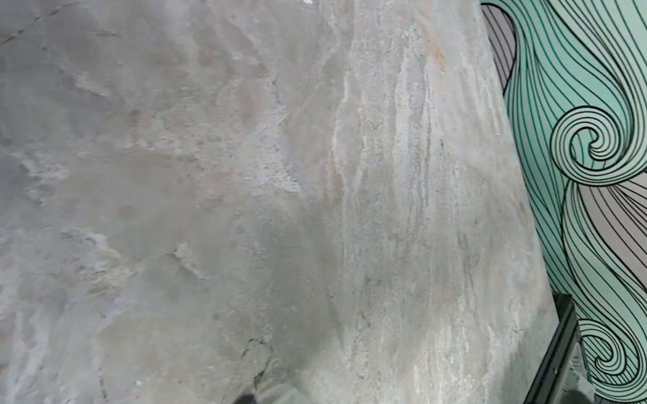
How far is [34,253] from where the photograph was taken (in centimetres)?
20.8

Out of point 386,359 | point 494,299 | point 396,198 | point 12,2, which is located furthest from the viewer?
point 494,299

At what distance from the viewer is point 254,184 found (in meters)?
0.277

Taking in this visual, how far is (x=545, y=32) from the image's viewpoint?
1.716 feet

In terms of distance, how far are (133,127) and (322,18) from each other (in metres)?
0.164

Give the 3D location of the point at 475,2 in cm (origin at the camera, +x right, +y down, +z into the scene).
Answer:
(20.0, -24.6, 50.0)

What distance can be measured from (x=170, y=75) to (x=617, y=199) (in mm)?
587

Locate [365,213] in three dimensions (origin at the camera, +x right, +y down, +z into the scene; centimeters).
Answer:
(3.6, 0.8, 33.8)

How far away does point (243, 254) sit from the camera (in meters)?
0.268

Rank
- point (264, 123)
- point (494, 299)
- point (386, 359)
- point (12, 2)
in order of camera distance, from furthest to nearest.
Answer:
1. point (494, 299)
2. point (386, 359)
3. point (264, 123)
4. point (12, 2)

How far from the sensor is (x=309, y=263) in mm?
298

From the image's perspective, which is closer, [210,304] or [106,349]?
[106,349]

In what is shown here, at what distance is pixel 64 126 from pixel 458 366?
360mm

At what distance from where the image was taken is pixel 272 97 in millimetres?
291

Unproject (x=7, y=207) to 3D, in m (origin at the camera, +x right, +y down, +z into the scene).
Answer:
(-0.126, 0.001, 0.203)

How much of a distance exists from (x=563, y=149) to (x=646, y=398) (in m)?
0.414

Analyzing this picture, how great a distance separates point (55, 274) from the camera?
212 millimetres

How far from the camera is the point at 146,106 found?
0.790 ft

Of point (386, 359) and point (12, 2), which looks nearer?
point (12, 2)

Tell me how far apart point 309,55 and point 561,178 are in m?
0.465

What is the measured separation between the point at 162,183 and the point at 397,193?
7.68 inches

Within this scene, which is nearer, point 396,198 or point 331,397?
point 331,397

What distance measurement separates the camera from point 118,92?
0.233m
